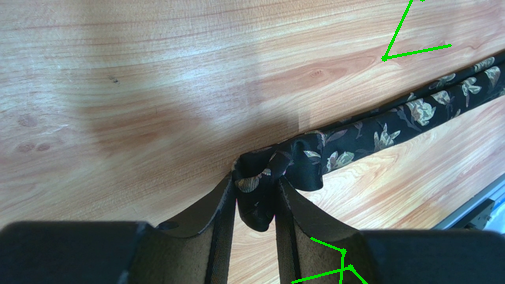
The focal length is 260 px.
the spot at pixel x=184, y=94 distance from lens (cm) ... 12.1
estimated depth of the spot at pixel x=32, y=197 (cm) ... 10.5
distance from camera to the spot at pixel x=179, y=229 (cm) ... 6.9
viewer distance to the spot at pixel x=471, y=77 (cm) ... 24.4
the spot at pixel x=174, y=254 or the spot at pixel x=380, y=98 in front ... spot at pixel x=174, y=254
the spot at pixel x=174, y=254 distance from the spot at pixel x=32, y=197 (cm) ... 9.7
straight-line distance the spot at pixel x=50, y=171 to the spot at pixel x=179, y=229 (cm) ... 7.5
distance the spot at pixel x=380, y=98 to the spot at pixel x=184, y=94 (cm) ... 15.0
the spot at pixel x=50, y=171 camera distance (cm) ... 10.5
